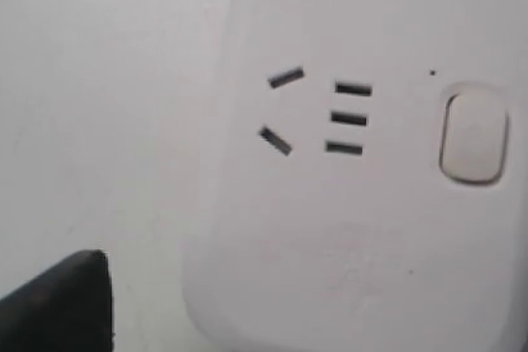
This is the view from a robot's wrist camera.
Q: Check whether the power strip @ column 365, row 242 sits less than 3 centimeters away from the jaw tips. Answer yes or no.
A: yes
